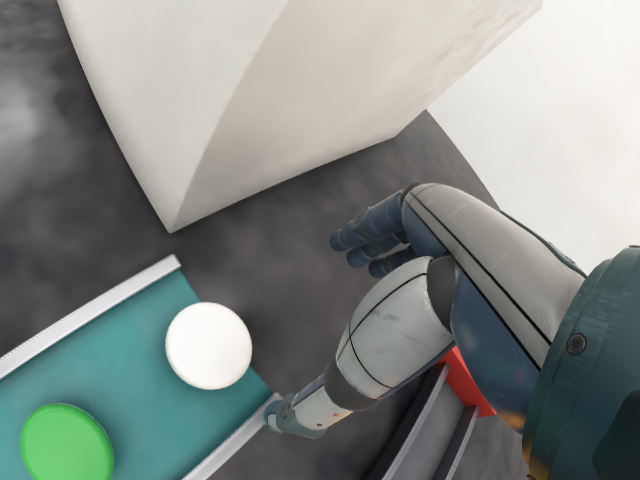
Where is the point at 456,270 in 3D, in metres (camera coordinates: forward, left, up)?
(0.075, -0.034, -0.008)

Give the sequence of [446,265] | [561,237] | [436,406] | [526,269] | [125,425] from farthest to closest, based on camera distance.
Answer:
1. [561,237]
2. [436,406]
3. [125,425]
4. [446,265]
5. [526,269]

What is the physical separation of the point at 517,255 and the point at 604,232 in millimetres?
1391

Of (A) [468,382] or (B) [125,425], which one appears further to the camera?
(A) [468,382]

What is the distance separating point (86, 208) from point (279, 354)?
0.18 meters

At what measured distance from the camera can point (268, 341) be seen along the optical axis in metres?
0.22

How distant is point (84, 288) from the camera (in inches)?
6.40

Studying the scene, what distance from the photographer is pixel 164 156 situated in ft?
0.57

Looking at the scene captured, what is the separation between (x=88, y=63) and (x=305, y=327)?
1.016 feet

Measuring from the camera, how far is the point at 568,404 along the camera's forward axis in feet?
0.11

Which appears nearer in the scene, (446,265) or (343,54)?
(446,265)

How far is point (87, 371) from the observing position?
0.395 feet

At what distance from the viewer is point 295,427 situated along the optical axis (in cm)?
10.9

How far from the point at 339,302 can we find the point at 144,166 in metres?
0.19

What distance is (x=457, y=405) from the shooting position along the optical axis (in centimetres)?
29.1

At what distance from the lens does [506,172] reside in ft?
3.62

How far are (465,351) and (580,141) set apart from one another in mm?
1291

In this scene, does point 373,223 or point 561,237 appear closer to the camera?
point 373,223

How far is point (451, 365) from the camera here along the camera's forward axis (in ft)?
0.93

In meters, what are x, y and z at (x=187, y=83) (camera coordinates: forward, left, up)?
(0.135, 0.066, 0.077)

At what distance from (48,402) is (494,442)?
45.4 cm

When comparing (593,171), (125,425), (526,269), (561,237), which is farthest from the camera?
(561,237)

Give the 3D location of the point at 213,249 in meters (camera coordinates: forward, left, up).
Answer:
(0.231, 0.080, -0.007)
